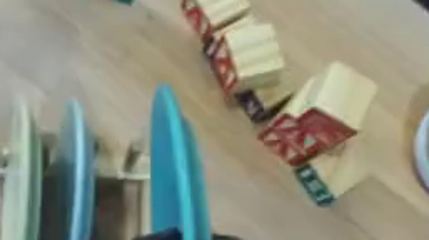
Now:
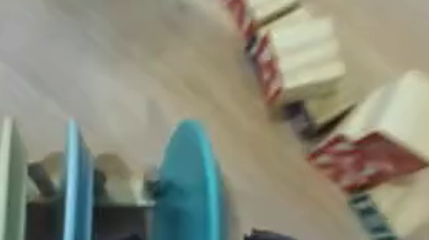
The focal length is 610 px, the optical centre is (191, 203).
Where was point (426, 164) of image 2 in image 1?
[351, 133]
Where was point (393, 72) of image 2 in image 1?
[320, 64]
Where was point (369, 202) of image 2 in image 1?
[310, 170]
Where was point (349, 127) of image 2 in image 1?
[291, 108]
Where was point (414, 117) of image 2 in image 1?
[341, 96]
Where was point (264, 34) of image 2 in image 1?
[220, 36]
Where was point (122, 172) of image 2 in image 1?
[107, 150]
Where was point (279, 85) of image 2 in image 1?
[234, 76]
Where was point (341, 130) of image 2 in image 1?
[285, 111]
